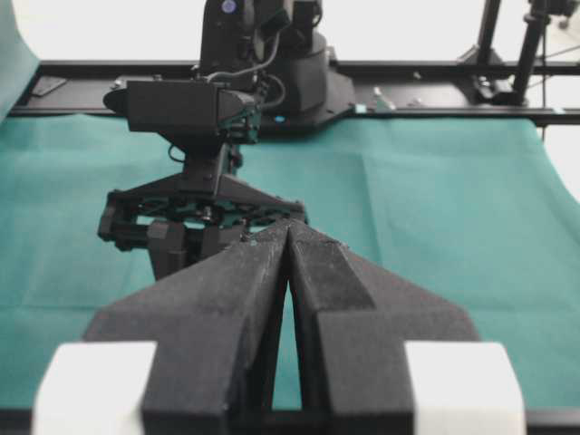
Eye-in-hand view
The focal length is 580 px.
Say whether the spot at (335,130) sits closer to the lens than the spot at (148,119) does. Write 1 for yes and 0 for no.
0
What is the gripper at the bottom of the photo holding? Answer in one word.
Nothing
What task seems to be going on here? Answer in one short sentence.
No clear task is visible; an empty gripper is over a green-covered table with another robot arm in view.
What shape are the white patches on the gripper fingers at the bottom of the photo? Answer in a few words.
Roughly four-sided, with slanted sides
